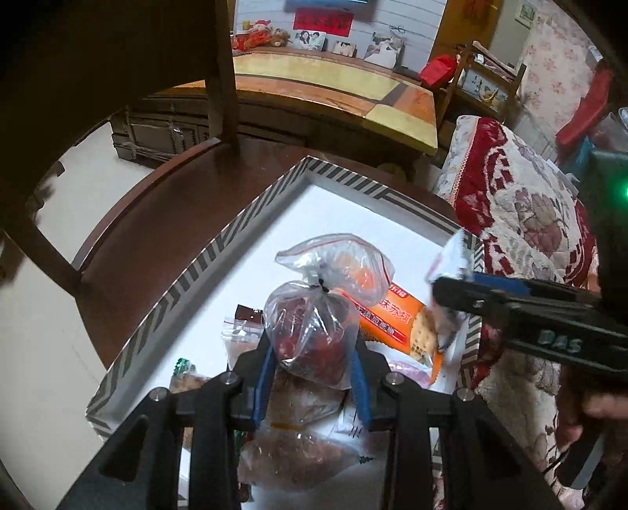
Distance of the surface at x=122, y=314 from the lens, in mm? About 170 millimeters from the camera.
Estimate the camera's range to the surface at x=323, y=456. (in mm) That's 110 millimeters.
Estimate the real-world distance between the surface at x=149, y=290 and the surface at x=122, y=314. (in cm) The distance is about 3.7 centimeters.
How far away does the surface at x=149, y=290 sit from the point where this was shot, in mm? Roughly 187 millimeters from the viewpoint.
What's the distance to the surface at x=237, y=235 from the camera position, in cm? 20.1 centimeters, roughly.
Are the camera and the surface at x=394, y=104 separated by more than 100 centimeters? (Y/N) N.
